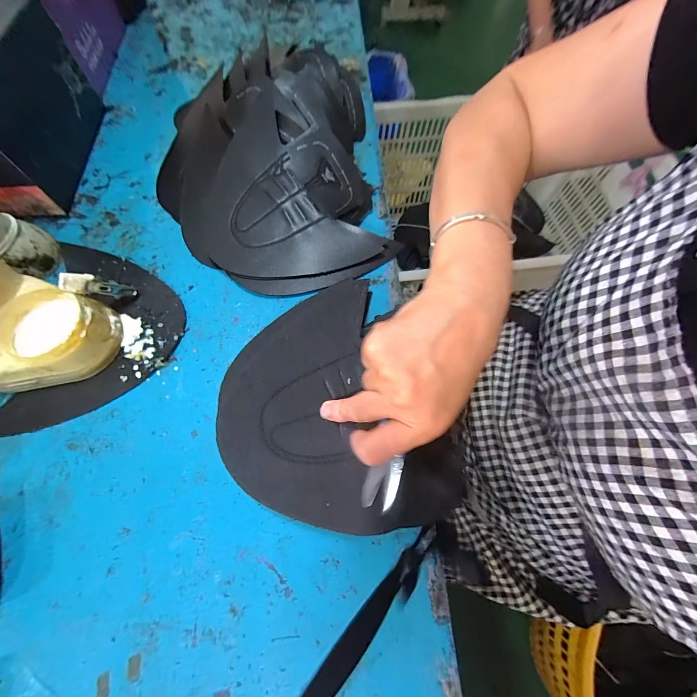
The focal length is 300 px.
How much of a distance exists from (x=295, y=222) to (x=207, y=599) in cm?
34.6

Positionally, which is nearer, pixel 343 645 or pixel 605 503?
pixel 343 645

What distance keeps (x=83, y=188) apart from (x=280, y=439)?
41.6cm

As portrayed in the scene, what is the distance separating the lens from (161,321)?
30.4 cm

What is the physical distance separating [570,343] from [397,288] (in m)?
0.17

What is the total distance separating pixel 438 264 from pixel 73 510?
34.5 centimetres

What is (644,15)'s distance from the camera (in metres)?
0.18

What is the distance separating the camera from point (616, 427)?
0.555ft

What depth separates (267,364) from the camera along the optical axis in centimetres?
25.6

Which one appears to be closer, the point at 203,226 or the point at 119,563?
the point at 119,563

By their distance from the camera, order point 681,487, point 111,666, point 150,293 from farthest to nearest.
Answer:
1. point 150,293
2. point 111,666
3. point 681,487

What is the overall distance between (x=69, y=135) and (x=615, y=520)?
64.2cm

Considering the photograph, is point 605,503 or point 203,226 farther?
point 203,226

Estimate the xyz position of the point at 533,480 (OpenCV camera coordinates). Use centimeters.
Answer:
(15.9, 11.4, 25.6)

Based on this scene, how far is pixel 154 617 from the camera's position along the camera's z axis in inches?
8.66

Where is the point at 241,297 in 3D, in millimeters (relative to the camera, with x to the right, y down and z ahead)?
(-115, -54, 318)

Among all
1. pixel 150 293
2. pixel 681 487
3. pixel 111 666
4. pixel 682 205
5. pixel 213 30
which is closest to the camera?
pixel 681 487

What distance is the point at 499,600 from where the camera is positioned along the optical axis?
1.053 ft

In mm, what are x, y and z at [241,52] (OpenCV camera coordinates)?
(-178, -492, 495)

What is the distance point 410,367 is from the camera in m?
0.17

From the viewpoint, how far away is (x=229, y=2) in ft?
1.77

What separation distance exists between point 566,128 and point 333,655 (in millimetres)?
349

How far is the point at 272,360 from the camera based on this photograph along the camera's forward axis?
0.26m
